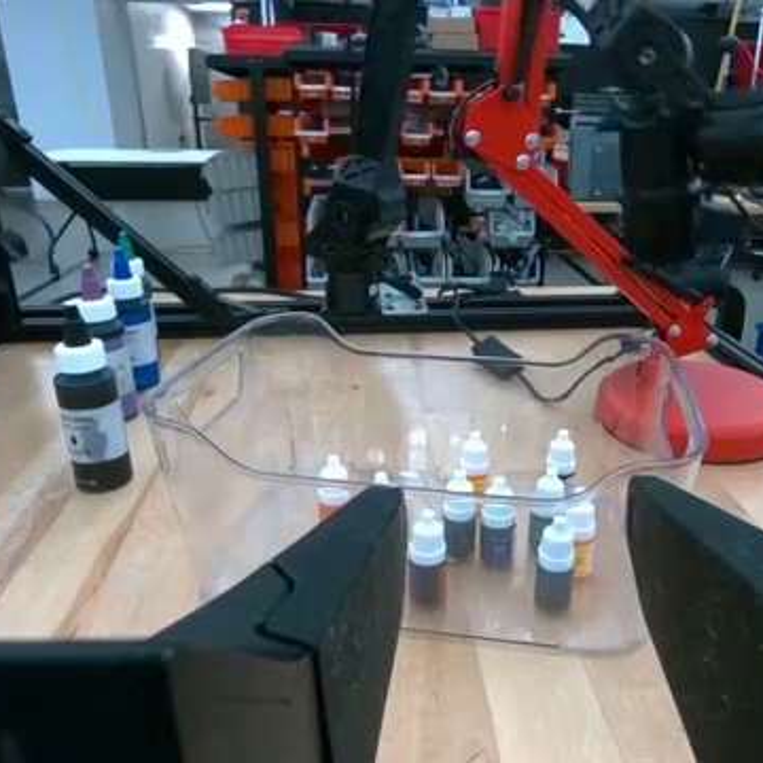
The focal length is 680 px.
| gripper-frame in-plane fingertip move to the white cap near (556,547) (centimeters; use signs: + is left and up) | (-3.4, -11.1) |
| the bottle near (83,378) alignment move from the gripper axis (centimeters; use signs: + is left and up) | (23.7, -8.7) |
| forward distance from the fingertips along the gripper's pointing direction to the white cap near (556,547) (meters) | 0.152 |
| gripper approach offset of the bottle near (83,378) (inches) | 11.7 |
